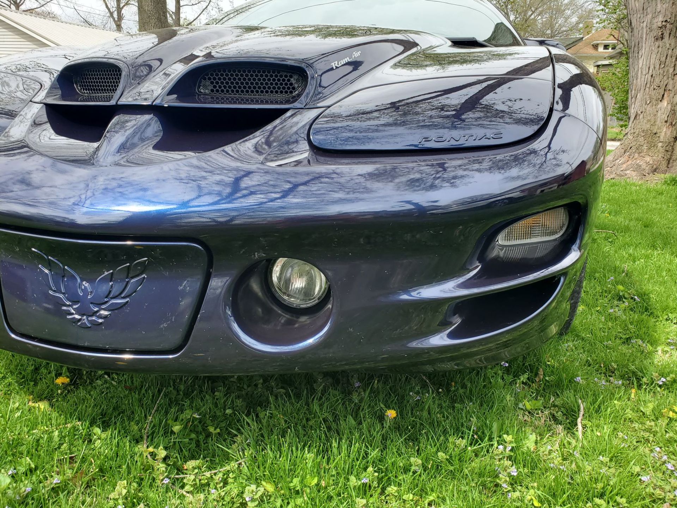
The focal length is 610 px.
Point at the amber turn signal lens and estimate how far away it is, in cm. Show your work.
Location: (536, 228)
Opposite edges: (497, 240), (568, 218)
Apparent size = √((568 − 497)² + (240 − 218)²) = 74 px
Physical size ≈ 13.0 cm
Distance = focal length × physical size ÷ apparent size = 610 × 13.0 ÷ 74 = 107.2 cm
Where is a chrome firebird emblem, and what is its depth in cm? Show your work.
Location: (89, 297)
Opposite edges: (49, 290), (140, 286)
Apparent size = √((140 − 49)² + (290 − 286)²) = 91 px
Physical size ≈ 15.3 cm
Distance = focal length × physical size ÷ apparent size = 610 × 15.3 ÷ 91 = 102.6 cm
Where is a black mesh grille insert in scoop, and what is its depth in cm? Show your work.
Location: (250, 85)
Opposite edges: (197, 85), (306, 84)
Apparent size = √((306 − 197)² + (85 − 84)²) = 109 px
Physical size ≈ 21.7 cm
Distance = focal length × physical size ÷ apparent size = 610 × 21.7 ÷ 109 = 121.4 cm
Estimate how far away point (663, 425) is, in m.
1.266
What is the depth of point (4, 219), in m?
1.032
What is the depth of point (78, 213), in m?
0.989
